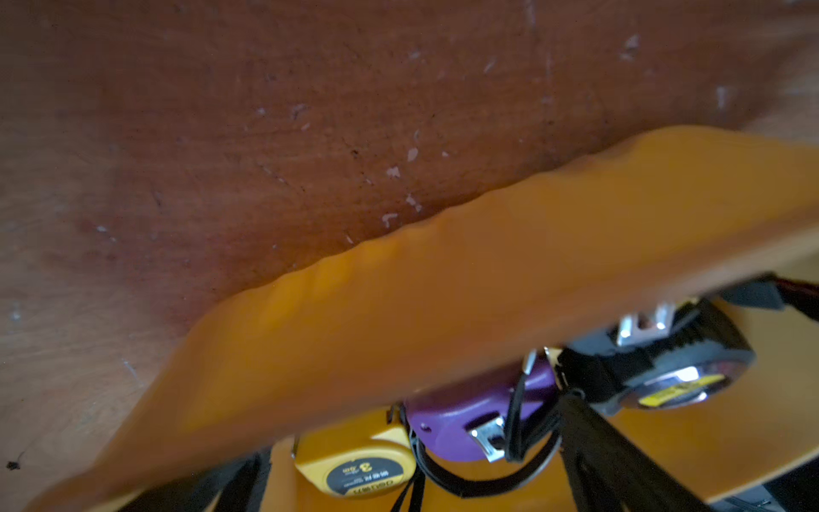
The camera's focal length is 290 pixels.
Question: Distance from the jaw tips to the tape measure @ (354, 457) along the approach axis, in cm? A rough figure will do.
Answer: Roughly 2 cm.

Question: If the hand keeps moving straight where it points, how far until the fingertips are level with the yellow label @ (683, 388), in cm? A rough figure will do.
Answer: I'd say 2 cm.

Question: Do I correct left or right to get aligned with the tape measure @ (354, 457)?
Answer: That's left.

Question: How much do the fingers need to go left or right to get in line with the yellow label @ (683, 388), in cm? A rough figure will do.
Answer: My estimate is 11 cm to the right.

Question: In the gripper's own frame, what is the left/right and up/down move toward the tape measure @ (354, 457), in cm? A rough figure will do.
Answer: It's 3 cm to the left and 6 cm down.

